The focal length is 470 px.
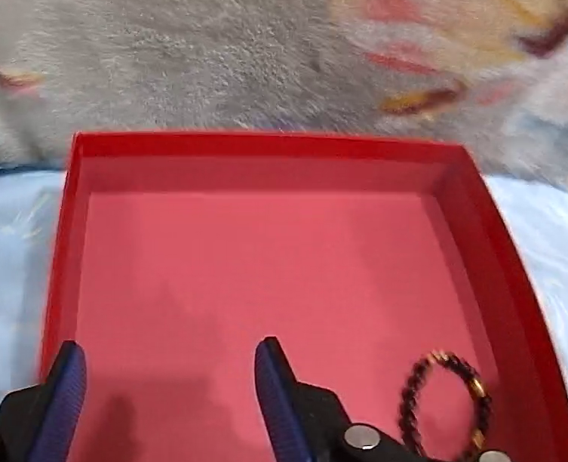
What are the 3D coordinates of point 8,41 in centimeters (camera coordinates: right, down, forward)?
(-15.9, -11.7, 22.6)

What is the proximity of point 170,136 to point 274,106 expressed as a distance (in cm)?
7.8

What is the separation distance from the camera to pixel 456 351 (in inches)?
9.93

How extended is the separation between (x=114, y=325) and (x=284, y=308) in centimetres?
8.9

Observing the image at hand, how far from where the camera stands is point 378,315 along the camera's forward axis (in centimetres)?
25.5

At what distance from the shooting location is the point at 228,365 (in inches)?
8.61

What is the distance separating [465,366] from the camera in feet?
0.81

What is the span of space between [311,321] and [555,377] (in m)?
0.14

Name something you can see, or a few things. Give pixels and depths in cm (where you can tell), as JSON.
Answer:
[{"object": "red tray", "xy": [538, 328], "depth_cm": 22.2}, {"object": "beaded bracelet", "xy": [443, 411]}]

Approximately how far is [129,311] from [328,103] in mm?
172

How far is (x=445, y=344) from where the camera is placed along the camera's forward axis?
0.25 meters

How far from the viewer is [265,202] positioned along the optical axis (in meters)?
0.28

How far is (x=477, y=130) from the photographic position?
29.4 centimetres

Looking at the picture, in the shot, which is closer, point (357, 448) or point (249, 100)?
point (357, 448)

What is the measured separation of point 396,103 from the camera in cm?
27.8

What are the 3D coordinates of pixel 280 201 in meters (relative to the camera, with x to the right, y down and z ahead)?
(-0.002, -0.018, 0.287)

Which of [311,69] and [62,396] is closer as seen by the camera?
[62,396]
